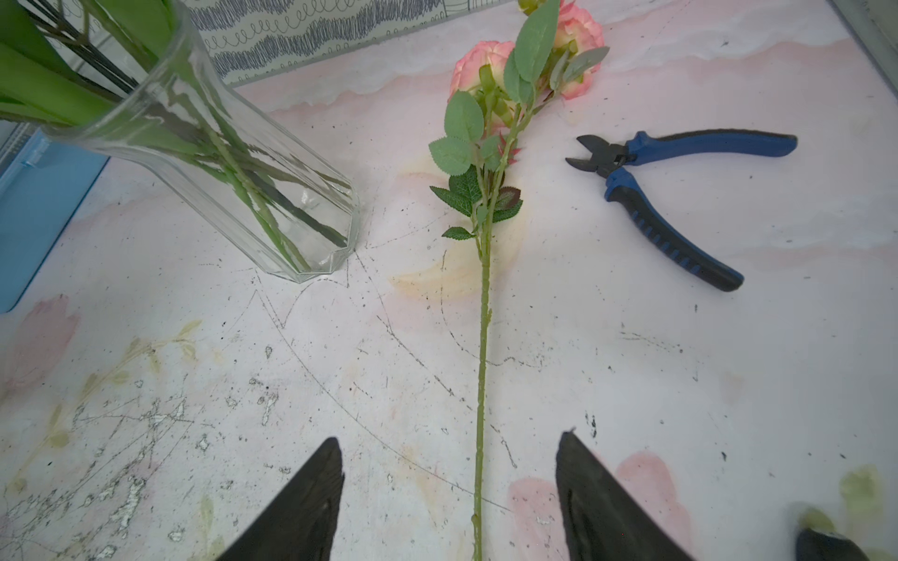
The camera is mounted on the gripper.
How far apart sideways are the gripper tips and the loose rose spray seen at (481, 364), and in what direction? 1.0 inches to the right.
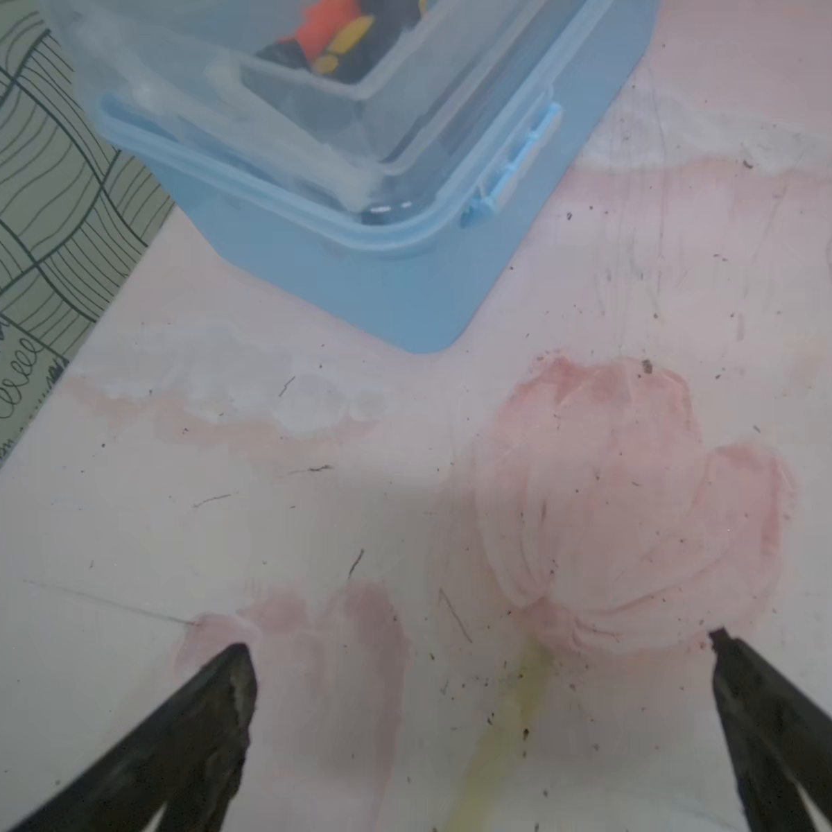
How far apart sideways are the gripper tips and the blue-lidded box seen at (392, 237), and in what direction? 1.1 inches to the left.
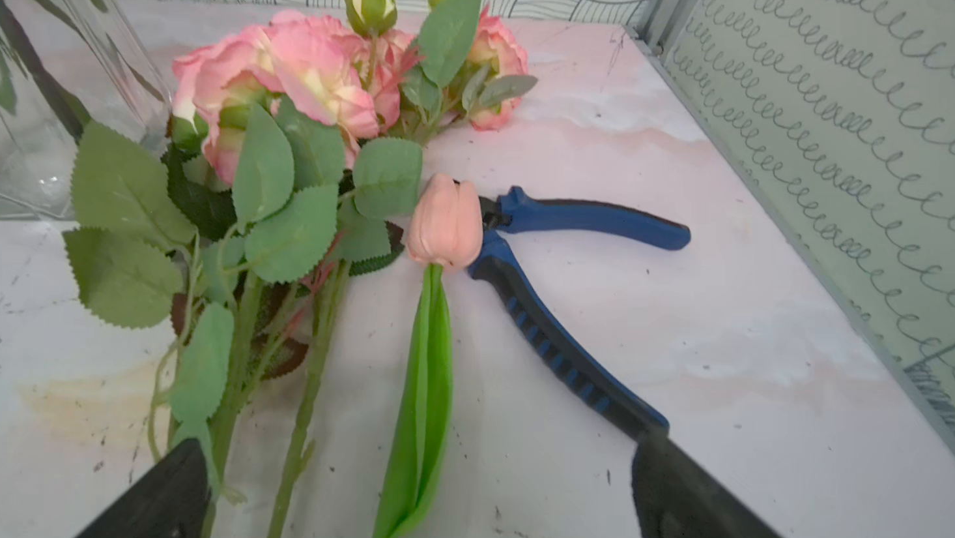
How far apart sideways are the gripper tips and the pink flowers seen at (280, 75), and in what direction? 2.1 inches to the left.
